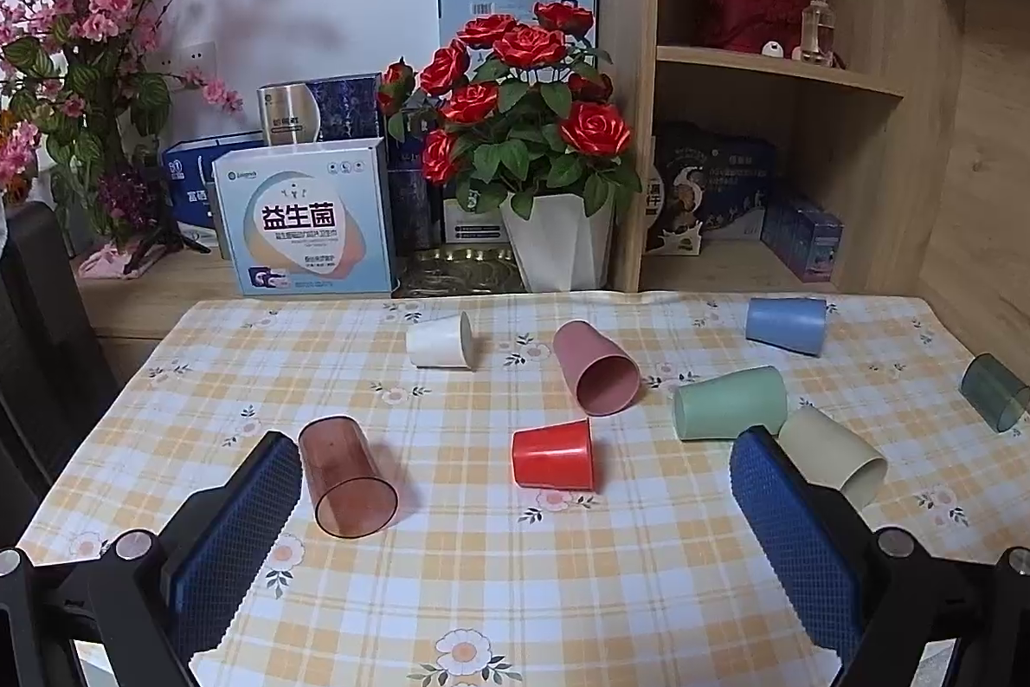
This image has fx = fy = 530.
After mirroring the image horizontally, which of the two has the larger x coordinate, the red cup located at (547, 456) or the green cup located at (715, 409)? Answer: the red cup
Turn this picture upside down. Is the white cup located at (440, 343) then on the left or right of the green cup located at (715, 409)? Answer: right
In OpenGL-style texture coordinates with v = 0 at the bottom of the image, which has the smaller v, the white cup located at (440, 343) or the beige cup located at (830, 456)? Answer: the beige cup
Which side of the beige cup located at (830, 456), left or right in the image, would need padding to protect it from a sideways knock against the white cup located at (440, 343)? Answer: left
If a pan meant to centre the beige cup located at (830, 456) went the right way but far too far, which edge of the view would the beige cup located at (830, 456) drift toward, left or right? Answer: left
